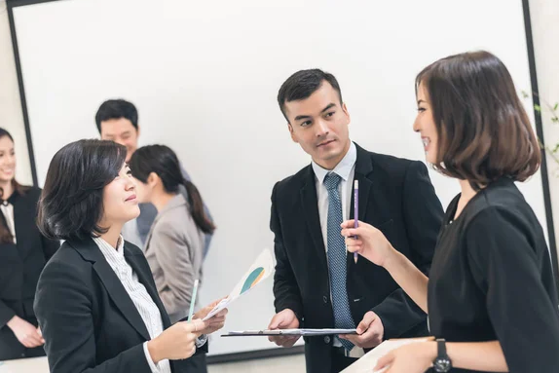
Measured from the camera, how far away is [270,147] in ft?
10.1

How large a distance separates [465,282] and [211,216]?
76.0 inches

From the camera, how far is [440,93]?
1.39 metres

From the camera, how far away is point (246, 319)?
10.2 feet

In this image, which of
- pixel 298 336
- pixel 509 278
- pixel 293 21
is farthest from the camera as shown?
pixel 293 21

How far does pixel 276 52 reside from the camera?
3035mm

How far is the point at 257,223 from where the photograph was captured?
3.10 m

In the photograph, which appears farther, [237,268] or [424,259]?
[237,268]

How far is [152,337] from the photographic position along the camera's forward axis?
1.94 m

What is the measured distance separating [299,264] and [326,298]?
172 millimetres

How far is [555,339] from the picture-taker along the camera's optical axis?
1.23 meters

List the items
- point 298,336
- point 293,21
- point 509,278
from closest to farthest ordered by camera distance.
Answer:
point 509,278
point 298,336
point 293,21

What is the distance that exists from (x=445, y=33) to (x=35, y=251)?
2.28m

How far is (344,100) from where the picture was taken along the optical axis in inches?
120

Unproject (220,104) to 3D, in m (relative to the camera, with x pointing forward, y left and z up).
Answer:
(3.06, 0.29, 0.40)

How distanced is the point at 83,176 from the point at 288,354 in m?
1.63

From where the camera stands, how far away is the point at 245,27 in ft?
9.97

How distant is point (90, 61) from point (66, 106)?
0.25m

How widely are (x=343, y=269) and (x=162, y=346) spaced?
78cm

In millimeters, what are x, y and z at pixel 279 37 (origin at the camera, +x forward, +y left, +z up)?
(3029, 2, 729)

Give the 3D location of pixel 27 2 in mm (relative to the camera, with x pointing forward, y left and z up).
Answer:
(3087, 1251, 915)

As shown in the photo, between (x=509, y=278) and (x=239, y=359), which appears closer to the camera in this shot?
(x=509, y=278)

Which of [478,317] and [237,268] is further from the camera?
[237,268]
